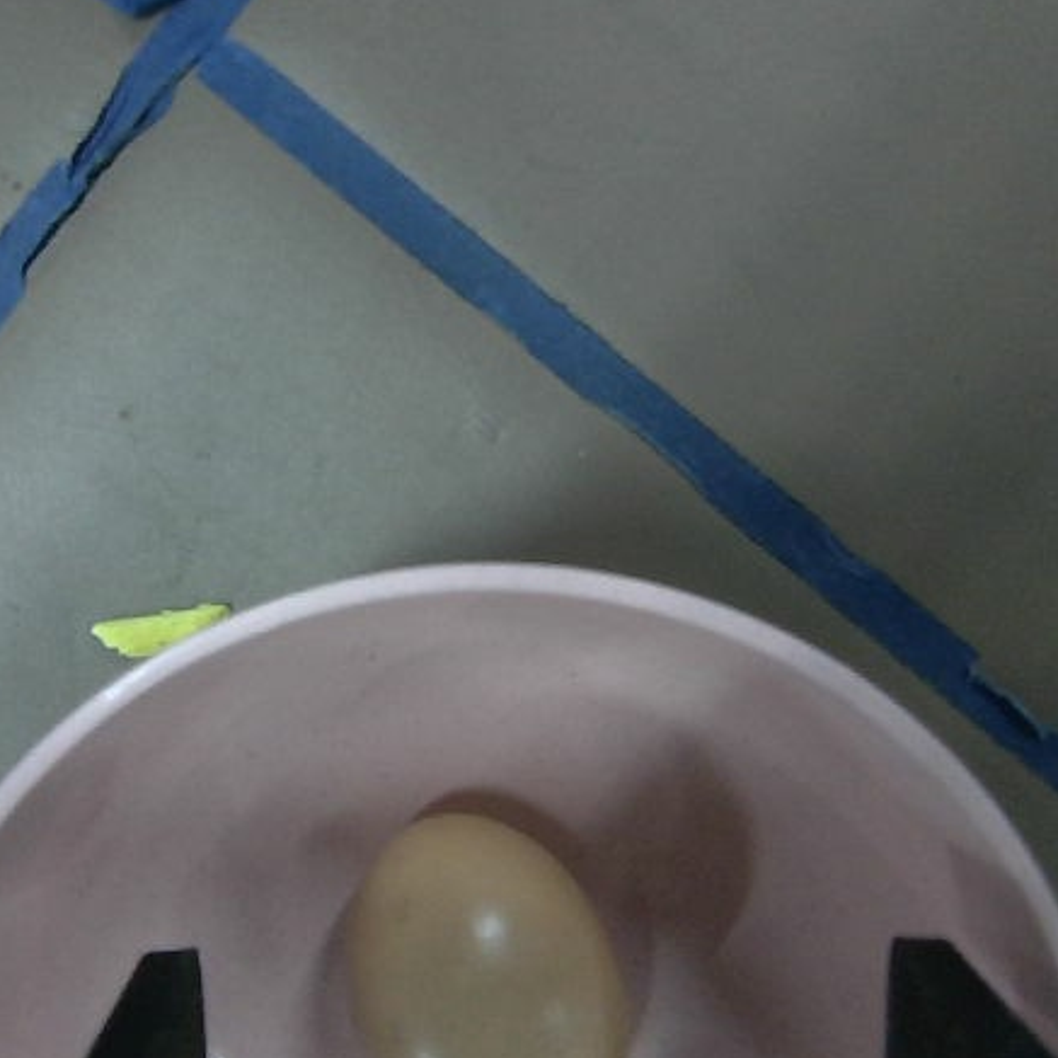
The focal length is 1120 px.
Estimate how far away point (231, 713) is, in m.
0.167
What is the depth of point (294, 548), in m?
0.197
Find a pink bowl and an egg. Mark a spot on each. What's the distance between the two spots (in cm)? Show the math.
Pink bowl: pixel (759, 821), depth: about 17.9 cm
Egg: pixel (487, 998), depth: about 16.9 cm
Offset in the image plane: about 5.0 cm
Depth offset = 17.9 - 16.9 = 1.0 cm
Total distance = sqrt(offset in the image plane^2 + depth offset^2) = sqrt(5.0^2 + 1.0^2) = 5.1 cm
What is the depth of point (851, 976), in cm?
17.2
